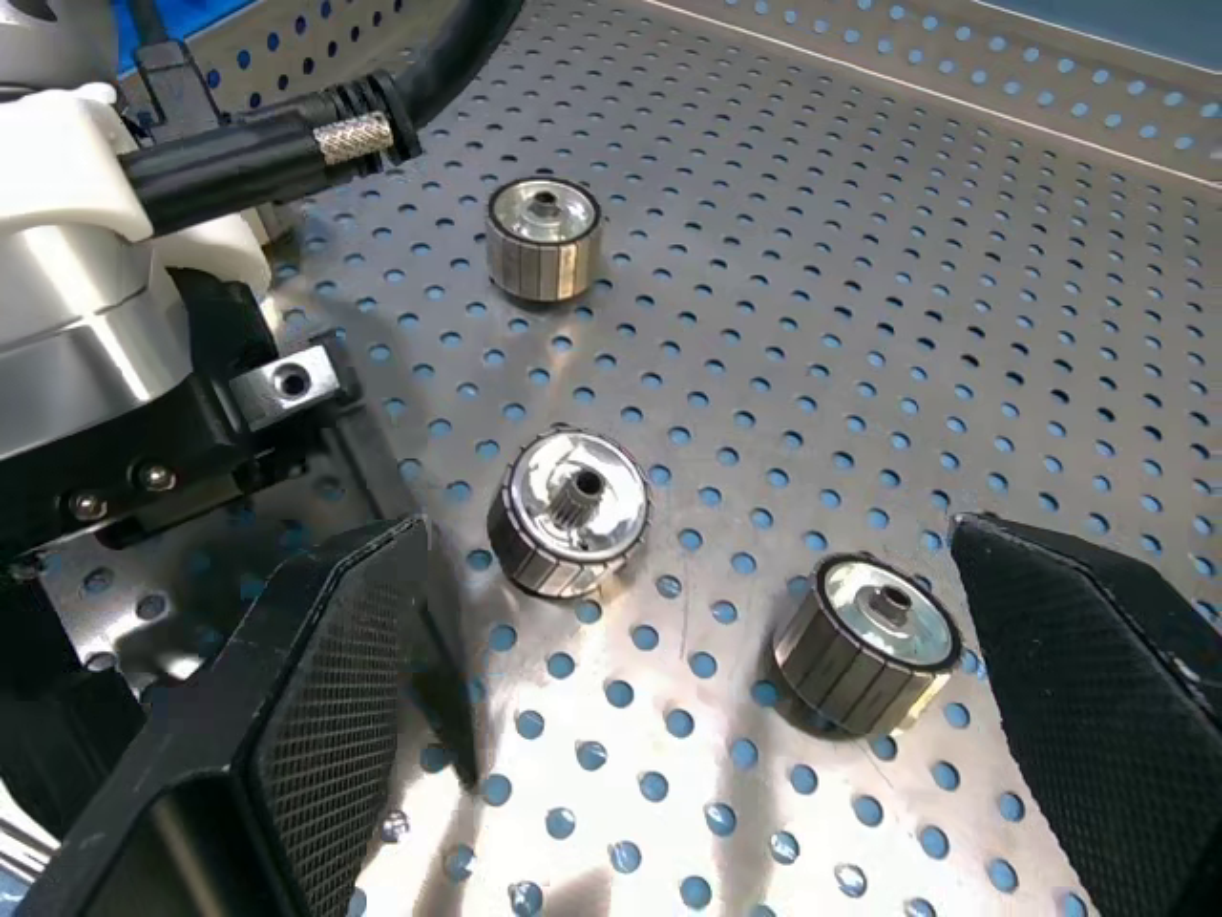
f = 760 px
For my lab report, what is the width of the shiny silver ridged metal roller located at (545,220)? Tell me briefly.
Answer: 33 mm wide.
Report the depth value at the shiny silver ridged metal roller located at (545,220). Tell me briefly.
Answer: The depth is 226 mm.
